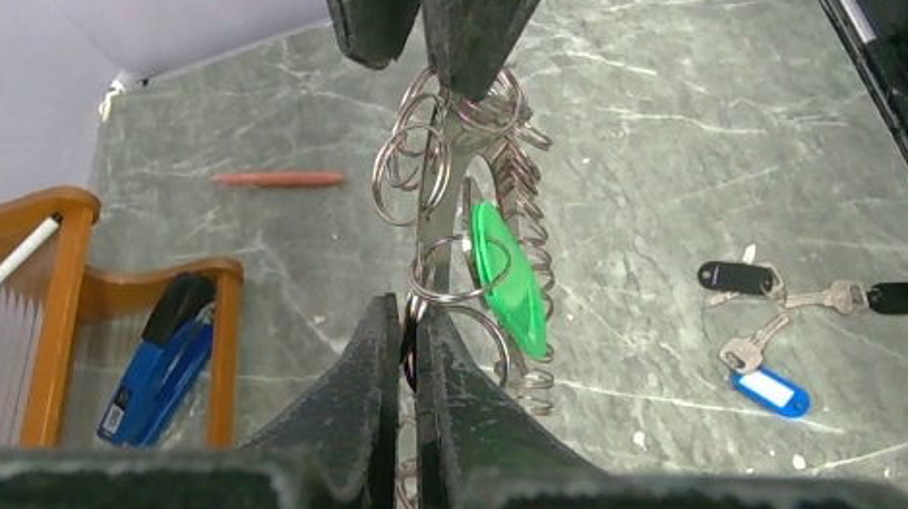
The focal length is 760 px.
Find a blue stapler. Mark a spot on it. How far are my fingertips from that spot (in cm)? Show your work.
Where the fingertips would meet: at (426, 321), depth ≈ 14.9 cm
Blue stapler: at (175, 351), depth ≈ 61.2 cm
Ahead = object depth − fingertip depth = 61.2 − 14.9 = 46.3 cm
Right of the fingertips ≈ -19.9 cm
Down from the fingertips ≈ 8.3 cm
Straight-line distance = √(ahead² + right² + down²) = √(46.3² + (-19.9)² + 8.3²) = 51.1 cm
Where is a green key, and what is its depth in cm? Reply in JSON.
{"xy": [514, 299], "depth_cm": 15.5}
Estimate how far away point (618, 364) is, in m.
0.52
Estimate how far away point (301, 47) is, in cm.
79.7
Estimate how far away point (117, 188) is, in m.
0.79
